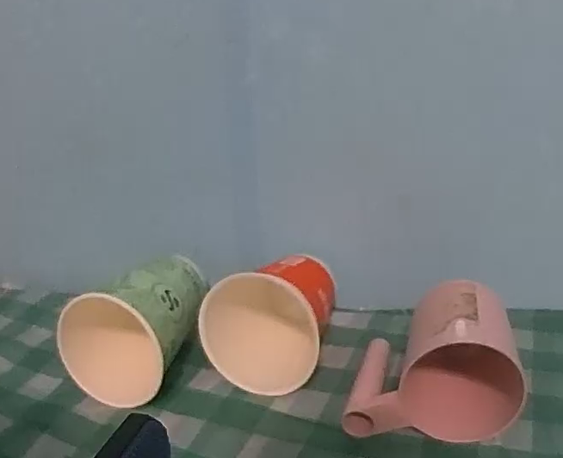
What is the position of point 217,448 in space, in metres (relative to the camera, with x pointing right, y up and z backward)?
(-0.044, -0.134, -0.312)

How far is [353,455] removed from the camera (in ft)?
0.960

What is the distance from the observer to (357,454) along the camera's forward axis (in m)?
0.292

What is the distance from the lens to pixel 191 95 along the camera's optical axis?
44.6 cm

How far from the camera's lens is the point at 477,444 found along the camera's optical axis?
285 mm

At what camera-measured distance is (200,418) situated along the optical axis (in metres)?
0.340

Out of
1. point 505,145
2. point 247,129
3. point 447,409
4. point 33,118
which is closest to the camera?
point 447,409

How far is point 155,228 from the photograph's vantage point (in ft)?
1.644

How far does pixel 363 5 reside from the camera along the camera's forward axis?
0.379m

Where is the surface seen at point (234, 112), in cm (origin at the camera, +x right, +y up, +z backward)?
(-4.1, 9.7, -44.0)

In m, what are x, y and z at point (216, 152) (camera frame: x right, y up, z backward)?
(-0.057, 0.066, -0.456)

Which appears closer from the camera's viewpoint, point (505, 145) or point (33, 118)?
point (505, 145)

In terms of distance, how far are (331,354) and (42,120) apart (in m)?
0.369

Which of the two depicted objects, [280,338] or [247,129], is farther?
[247,129]

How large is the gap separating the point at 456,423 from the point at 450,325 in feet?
0.213

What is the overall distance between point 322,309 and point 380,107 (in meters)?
0.161

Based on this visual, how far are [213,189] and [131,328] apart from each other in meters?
0.139

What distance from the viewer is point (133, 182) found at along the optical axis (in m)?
0.492

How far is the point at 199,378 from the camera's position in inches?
15.16

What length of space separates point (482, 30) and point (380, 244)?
0.634ft

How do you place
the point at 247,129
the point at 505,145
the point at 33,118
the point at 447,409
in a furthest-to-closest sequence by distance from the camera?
1. the point at 33,118
2. the point at 247,129
3. the point at 505,145
4. the point at 447,409

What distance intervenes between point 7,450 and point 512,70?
456 millimetres

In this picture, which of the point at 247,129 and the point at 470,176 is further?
the point at 247,129
